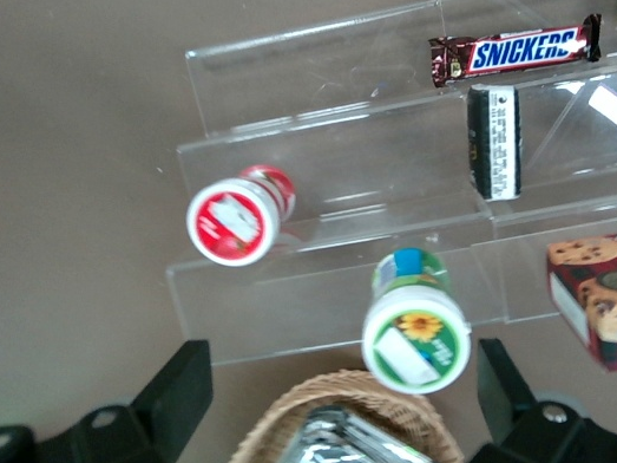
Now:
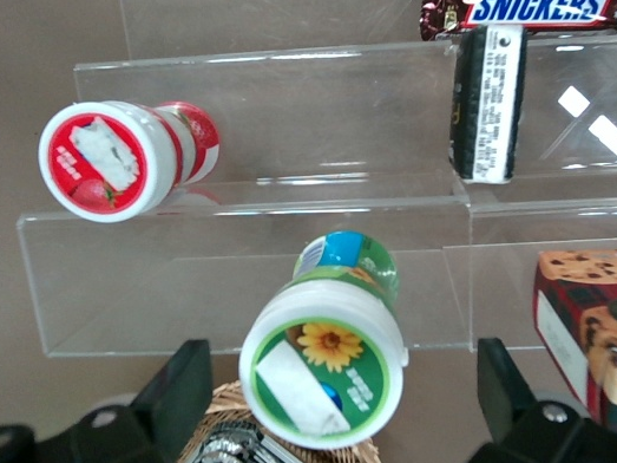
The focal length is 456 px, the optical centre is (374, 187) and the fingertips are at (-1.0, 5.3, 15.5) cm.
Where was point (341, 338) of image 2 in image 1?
[427, 320]
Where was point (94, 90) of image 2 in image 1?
[195, 165]
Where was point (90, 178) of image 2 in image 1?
[226, 237]
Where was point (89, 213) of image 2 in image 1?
[227, 260]
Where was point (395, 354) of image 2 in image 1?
[462, 327]
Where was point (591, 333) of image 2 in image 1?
[585, 297]
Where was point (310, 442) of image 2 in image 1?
[414, 390]
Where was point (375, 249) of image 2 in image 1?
[430, 259]
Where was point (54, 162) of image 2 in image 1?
[200, 229]
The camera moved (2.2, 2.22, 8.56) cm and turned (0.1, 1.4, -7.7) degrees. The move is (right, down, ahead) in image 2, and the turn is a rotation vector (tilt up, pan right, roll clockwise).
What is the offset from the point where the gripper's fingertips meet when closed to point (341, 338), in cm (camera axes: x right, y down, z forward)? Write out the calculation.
In image 1: (427, 320)
Lens distortion: small
Corrected for the turn = (427, 320) rotated by (-0.1, -1.4, 7.7) degrees = (397, 326)
Disparity in x = 397 − 341 = 56 px
Pixels from centre = 397 − 374 = 23 px
Depth = (focal length × move right − pixels from centre × move ahead) ÷ disparity = (456 × 2.2 − 23 × 8.56) ÷ 56 = (1003.2 − 196.88) ÷ 56 = 806.32 ÷ 56 = 14.4 cm
Right of the camera = (x − centre x) × depth ÷ focal length = (341 − 374) × 14.4 ÷ 456 = -1.0 cm
Down from the camera = (y − centre y) × depth ÷ focal length = (338 − 187) × 14.4 ÷ 456 = 4.8 cm
From the fingertips = (right, down, depth) − fingertips = (-1.0, 4.8, 14.4) − (-1.0, 5.3, 15.5) = (0.0, -0.5, -1.1) cm
Between the fingers? yes
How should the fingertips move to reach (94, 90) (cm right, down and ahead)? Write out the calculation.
In image 1: (195, 165)
Lens distortion: small
Corrected for the turn = (195, 165) rotated by (-0.1, -1.4, 7.7) degrees = (187, 141)
Disparity in x = 187 − 94 = 93 px
Pixels from centre = 187 − 374 = -187 px
Depth = (focal length × move right − pixels from centre × move ahead) ÷ disparity = (456 × 2.2 − (-187) × 8.56) ÷ 93 = (1003.2 − (-1600.72)) ÷ 93 = 2603.92 ÷ 93 = 28.0 cm
Right of the camera ≈ -17.4 cm
Down from the camera ≈ -6.0 cm
From the fingertips = (right, down, depth) − fingertips = (-17.4, -6.0, 28.0) − (-1.0, 5.3, 15.5) = (-16.4, -11.3, 12.5) cm
Between the fingers? no
